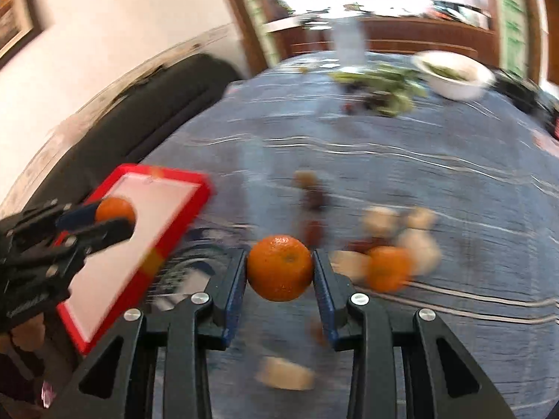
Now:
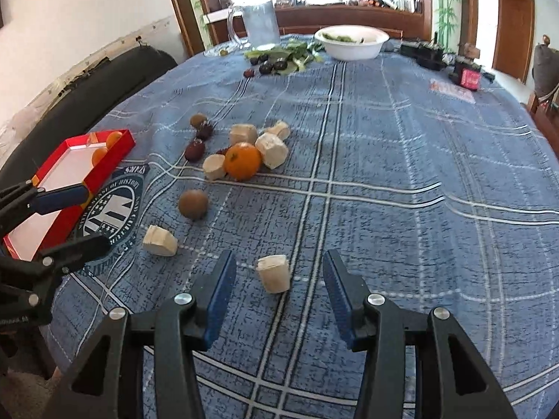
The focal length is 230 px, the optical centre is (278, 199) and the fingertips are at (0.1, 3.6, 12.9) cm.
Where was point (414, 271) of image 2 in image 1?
[518, 387]
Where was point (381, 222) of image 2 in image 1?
[508, 344]
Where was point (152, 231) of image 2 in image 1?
[286, 372]
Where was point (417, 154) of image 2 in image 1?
[541, 254]
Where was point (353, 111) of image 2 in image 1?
[482, 186]
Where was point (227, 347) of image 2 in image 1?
out of view
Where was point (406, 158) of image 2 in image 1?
[530, 259]
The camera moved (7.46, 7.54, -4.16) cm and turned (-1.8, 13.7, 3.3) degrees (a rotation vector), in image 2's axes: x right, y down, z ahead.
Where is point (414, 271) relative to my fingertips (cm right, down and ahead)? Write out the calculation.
Match in image 1: (518, 387)
Lens distortion: too large to triangulate
Estimated depth ≈ 12.5 cm
Right of the camera ≈ 8.9 cm
Down from the camera ≈ 4.7 cm
Offset = (right, down, depth) - fingertips = (8.9, 4.7, 12.5) - (0.1, 3.6, 12.9) = (8.8, 1.1, -0.4) cm
Would the fingertips close on that exact spot? no
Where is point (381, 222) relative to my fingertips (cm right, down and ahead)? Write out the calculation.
Match in image 1: (508, 344)
Lens distortion: too large to triangulate
Estimated depth ≈ 15.4 cm
Right of the camera ≈ 7.5 cm
Down from the camera ≈ 1.7 cm
Offset = (right, down, depth) - fingertips = (7.5, 1.7, 15.4) - (0.1, 3.6, 12.9) = (7.4, -1.9, 2.5) cm
Would the fingertips close on that exact spot? no
